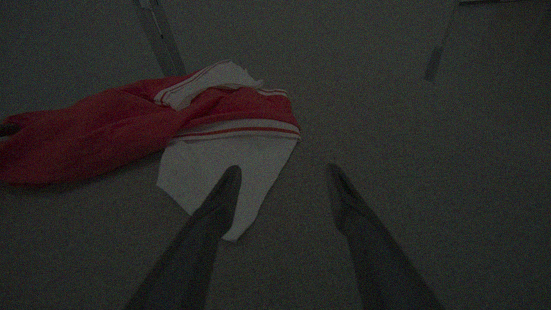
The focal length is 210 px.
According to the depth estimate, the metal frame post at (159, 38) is 25.2 inches from the camera.
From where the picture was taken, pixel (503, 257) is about 5.7 inches away.
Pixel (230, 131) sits 8.8 inches from the camera.
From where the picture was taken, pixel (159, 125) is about 8.3 inches away.
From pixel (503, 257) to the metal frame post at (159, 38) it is 33.1 inches.
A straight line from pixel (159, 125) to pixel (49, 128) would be 4.4 inches long.
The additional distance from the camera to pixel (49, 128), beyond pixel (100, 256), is 1.7 inches.
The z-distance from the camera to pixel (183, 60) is 27.5 inches.
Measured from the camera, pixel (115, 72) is 26.5 inches away.
